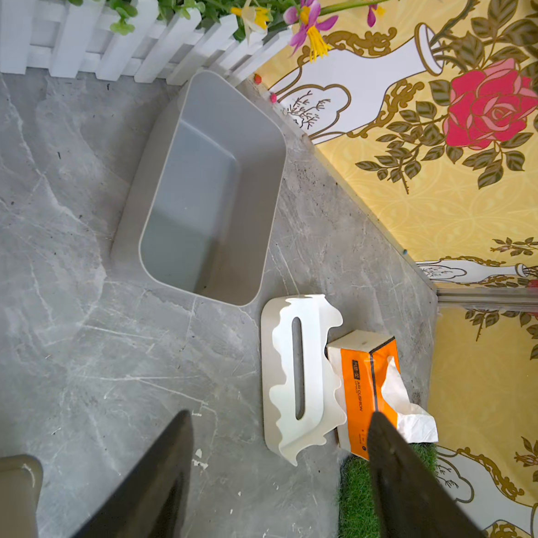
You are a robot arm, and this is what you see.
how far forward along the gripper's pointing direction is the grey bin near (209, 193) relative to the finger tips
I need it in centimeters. Around 30.2 centimeters forward.
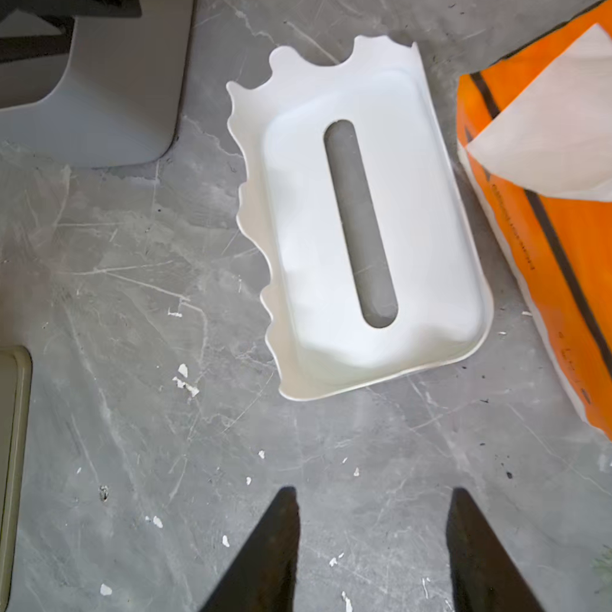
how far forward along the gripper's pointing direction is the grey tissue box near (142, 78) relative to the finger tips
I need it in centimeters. Around 25.6 centimeters forward.
